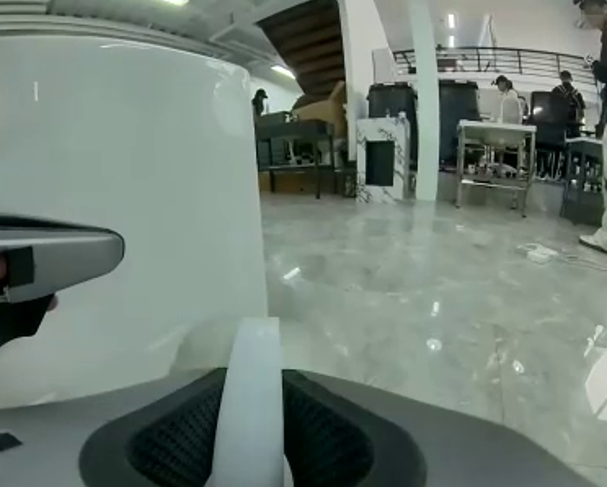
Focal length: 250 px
In the depth comparison of the surface at (478, 190) and the surface at (320, 62), the closer one is the surface at (478, 190).
In the depth comparison of the surface at (377, 31) and the surface at (398, 335), the closer one is the surface at (398, 335).
In the depth comparison of the surface at (412, 200) and the surface at (328, 308), the closer one is the surface at (328, 308).
